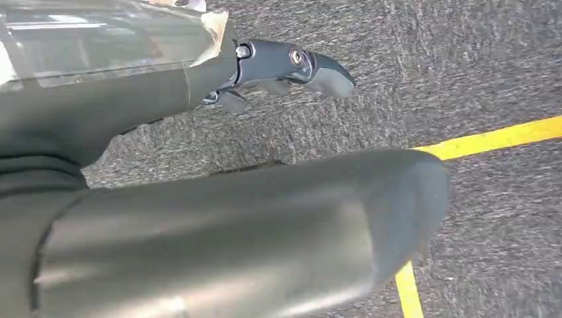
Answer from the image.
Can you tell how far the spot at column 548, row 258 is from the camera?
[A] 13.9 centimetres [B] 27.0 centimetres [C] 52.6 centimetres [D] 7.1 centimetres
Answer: [C] 52.6 centimetres
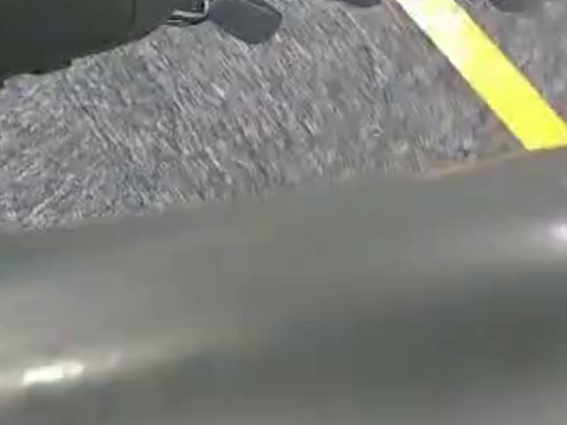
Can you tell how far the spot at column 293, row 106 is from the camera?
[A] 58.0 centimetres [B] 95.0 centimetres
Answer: [A] 58.0 centimetres
